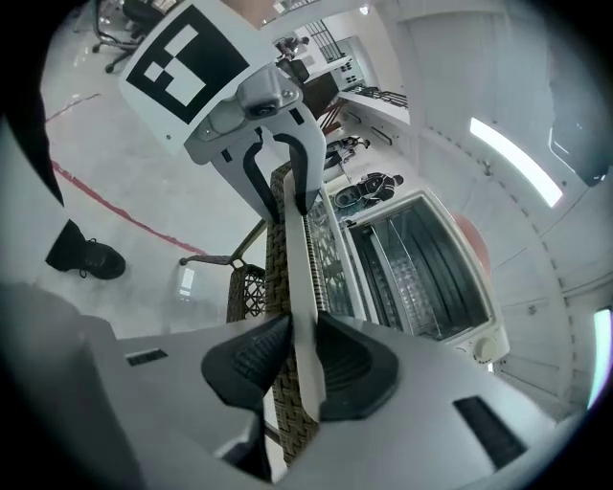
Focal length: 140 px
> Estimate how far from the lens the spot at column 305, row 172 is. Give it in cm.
14.3 centimetres
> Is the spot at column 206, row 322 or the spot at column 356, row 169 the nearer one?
the spot at column 206, row 322
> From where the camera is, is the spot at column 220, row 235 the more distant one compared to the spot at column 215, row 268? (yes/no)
yes
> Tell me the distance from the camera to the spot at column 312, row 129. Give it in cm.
11.6 centimetres
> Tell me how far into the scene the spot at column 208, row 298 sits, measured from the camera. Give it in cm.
62.1 centimetres
